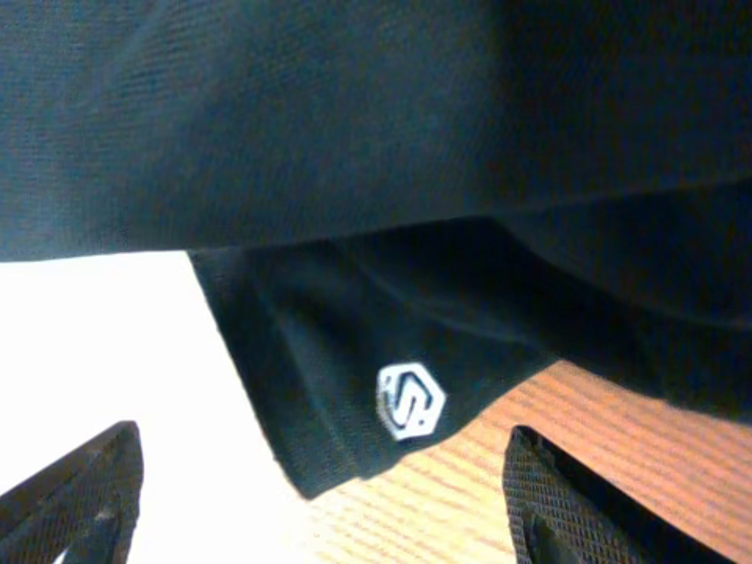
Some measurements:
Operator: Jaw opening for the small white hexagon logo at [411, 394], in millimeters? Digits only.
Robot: 15
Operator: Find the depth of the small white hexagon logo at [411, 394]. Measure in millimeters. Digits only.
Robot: 113
